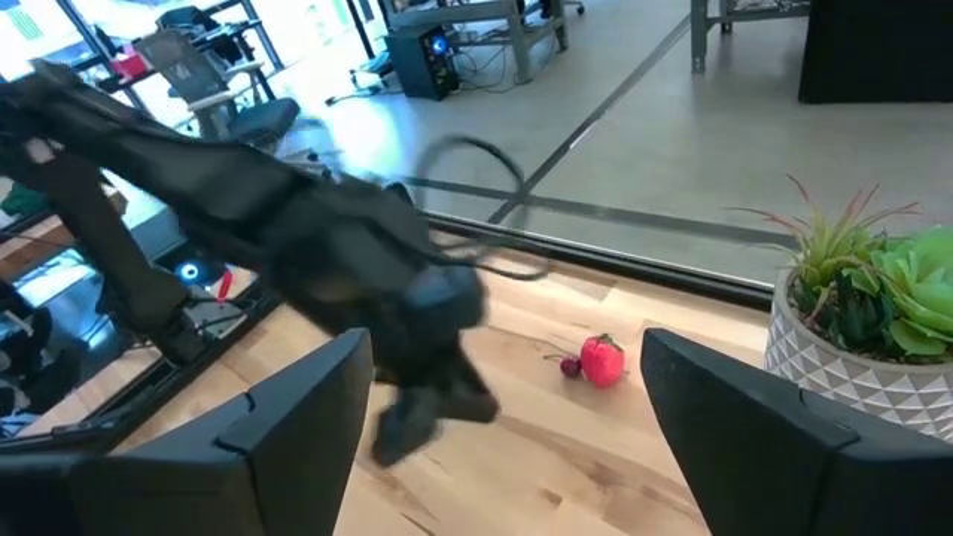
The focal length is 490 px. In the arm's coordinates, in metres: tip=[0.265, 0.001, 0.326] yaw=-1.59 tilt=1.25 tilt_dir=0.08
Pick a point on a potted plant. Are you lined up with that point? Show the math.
Potted plant: at (861, 307)
Spot straight below the gripper: below the image
Offset right in the image ≈ 0.189 m
Offset up in the image ≈ 0.149 m
Image right, in the arm's axes = (cos(yaw), sin(yaw)) = (cos(-1.59), sin(-1.59)) = (-0.019, -1.000)
Image up, in the arm's axes = (-sin(yaw), cos(yaw)) = (1.000, -0.019)
Move = offset right * image right + offset up * image up = 0.189 * (-0.019, -1.000) + 0.149 * (1.000, -0.019) = (0.145, -0.192) m
Target = tip + move = (0.265, 0.001) + (0.145, -0.192) = (0.410, -0.191) m
Distance to move = sqrt(0.145^2 + (-0.192)^2) = 0.241 m
Lined up (within 0.02 m)? 0.241 >= 0.02, so no
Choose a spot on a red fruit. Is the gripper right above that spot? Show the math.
Red fruit: at (600, 356)
Spot straight below the gripper: below the image
Offset right in the image ≈ 0.022 m
Offset up in the image ≈ 0.235 m
Image right, in the arm's axes = (cos(yaw), sin(yaw)) = (cos(-1.59), sin(-1.59)) = (-0.019, -1.000)
Image up, in the arm's axes = (-sin(yaw), cos(yaw)) = (1.000, -0.019)
Move = offset right * image right + offset up * image up = 0.022 * (-0.019, -1.000) + 0.235 * (1.000, -0.019) = (0.235, -0.026) m
Target = tip + move = (0.265, 0.001) + (0.235, -0.026) = (0.500, -0.025) m
Distance to move = sqrt(0.235^2 + (-0.026)^2) = 0.236 m
Lined up (within 0.02 m)? 0.236 >= 0.02, so no
